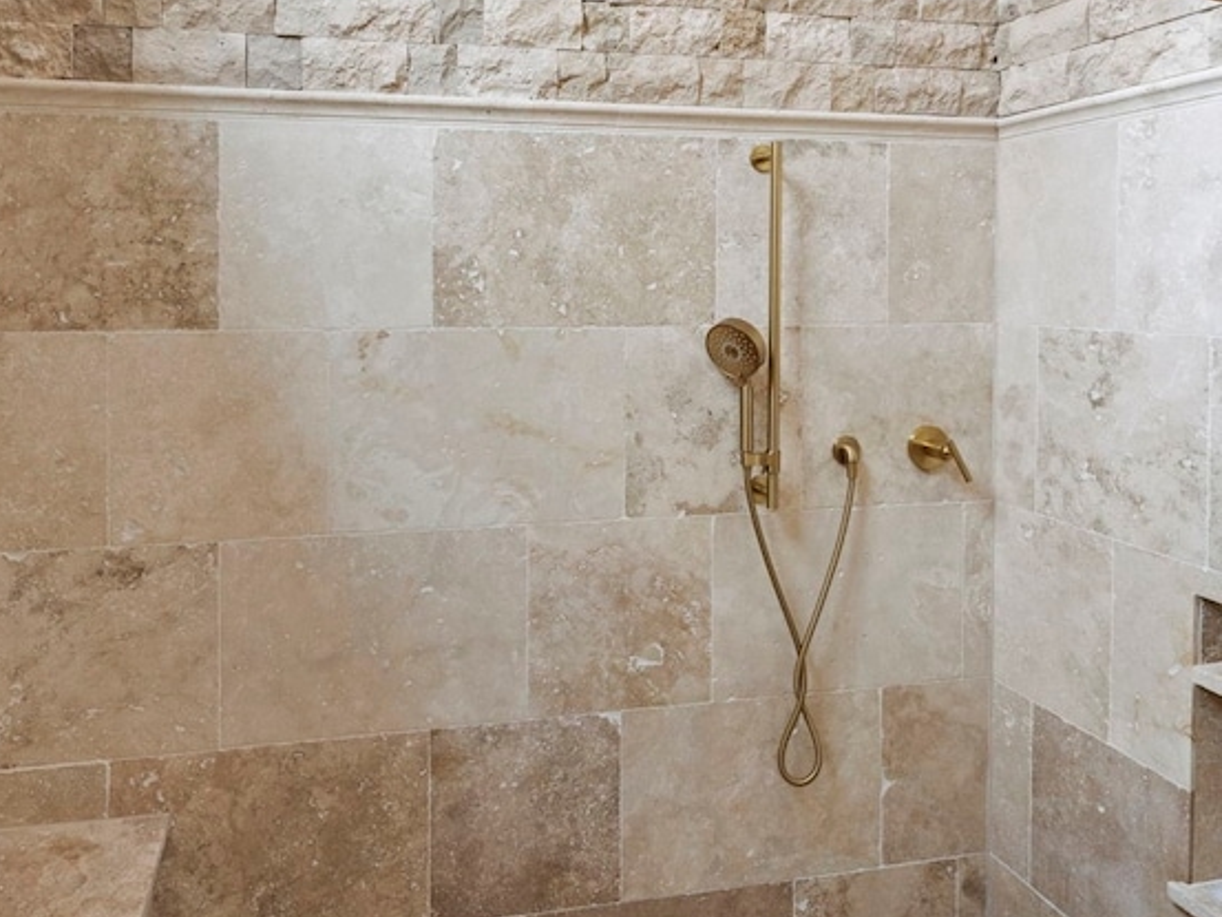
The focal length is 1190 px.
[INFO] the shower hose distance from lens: 2.23 m
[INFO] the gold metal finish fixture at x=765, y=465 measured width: 0.22 m
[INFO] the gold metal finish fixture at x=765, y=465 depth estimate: 2.17 m
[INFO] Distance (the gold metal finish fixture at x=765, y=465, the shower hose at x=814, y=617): 0.32 m
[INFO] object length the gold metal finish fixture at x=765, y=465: 1.16 m
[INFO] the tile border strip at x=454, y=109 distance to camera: 2.09 m
